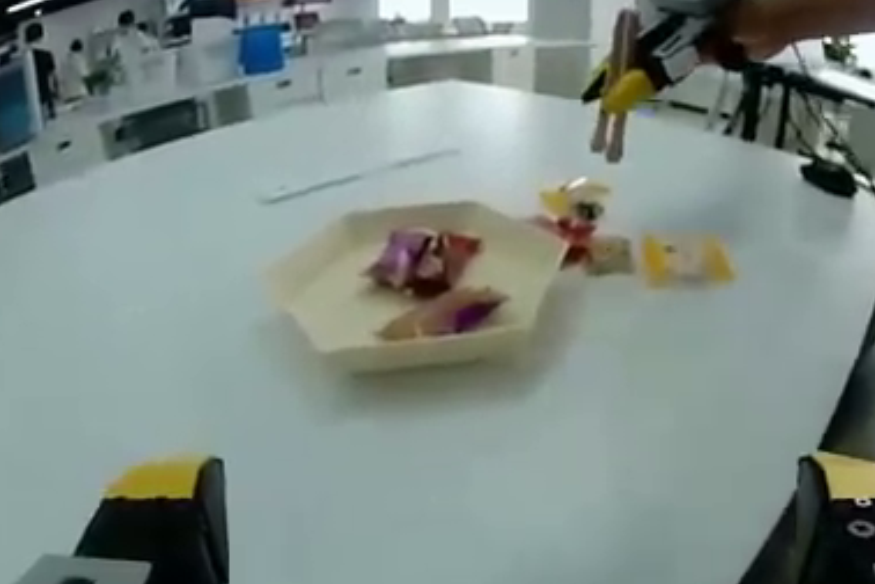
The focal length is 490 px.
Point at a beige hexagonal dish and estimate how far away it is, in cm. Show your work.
Pixel: (320, 288)
Endpoints: (276, 300), (557, 272)
Span in pixels = √((557 − 276)² + (300 − 272)²) = 282 px
Actual span ≈ 21.0 cm
Distance from the camera = focal length × actual span / span in pixels = 490 × 21.0 / 282 = 36.5 cm
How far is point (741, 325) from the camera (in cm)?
33.0
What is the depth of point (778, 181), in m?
0.621
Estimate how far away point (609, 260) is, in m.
0.403
